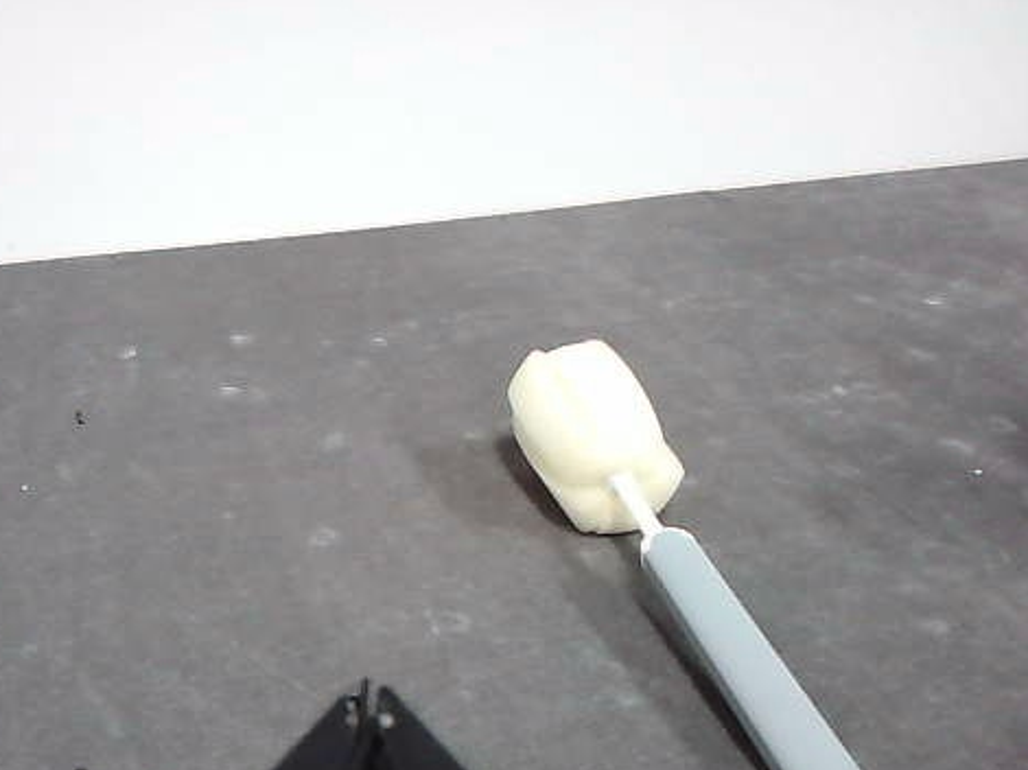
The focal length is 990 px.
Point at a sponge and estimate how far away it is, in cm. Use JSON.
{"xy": [587, 429], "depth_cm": 37.8}
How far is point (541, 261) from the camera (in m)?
0.677
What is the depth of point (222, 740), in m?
0.302
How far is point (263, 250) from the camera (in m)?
0.714
